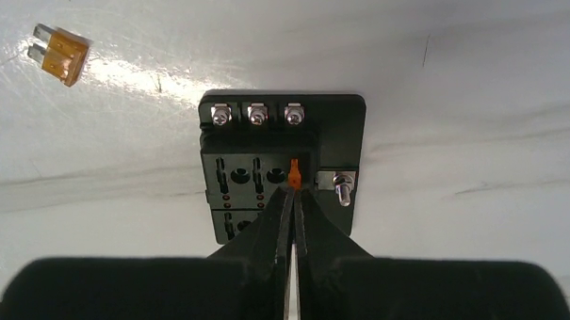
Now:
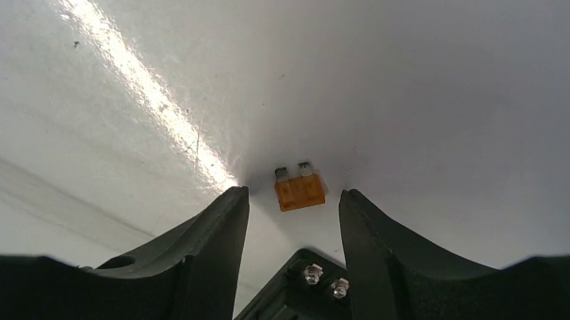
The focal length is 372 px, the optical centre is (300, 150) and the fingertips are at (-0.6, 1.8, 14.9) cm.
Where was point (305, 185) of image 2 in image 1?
[58, 49]
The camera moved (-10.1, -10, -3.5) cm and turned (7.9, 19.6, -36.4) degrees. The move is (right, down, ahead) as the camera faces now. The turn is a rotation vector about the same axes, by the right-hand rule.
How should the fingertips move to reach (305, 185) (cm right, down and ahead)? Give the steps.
Match in image 1: (58, 49)
Lens distortion: small
Without the rotation = (58, 49) rotated by (-7.9, -19.6, 36.4) degrees = (-13, -116)
Parallax in x = -13 - 305 = -318 px
Pixels from centre = -13 - 300 = -313 px
Depth = (focal length * move right - pixels from centre * move ahead) / parallax = (372 * (-10.1) - (-313) * (-3.5)) / (-318) = (-3757.2 - 1095.5) / (-318) = -4852.7 / (-318) = 15.3 cm
Right of the camera = (x - centre x) * depth / focal length = (305 - 300) * 15.3 / 372 = 0.2 cm
Down from the camera = (y - centre y) * depth / focal length = (185 - 150) * 15.3 / 372 = 1.4 cm
Offset = (right, down, depth) - fingertips = (0.2, 1.4, 15.3) - (-0.6, 1.8, 14.9) = (0.8, -0.4, 0.4) cm
Between the fingers? maybe
